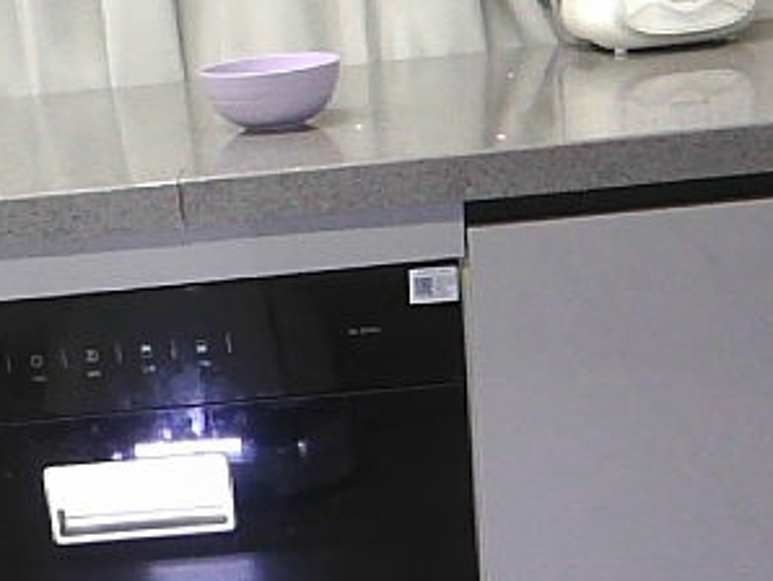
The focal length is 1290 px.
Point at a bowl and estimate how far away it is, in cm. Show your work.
Location: (260, 92)
Edges: (206, 90), (333, 90)
Apparent span = 333 - 206 = 127 px
True span ≈ 11.5 cm
Distance = focal length × true span / apparent span = 1290 × 11.5 / 127 = 116.8 cm
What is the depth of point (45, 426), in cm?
111.4
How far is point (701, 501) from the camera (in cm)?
112.0
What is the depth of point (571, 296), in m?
1.06
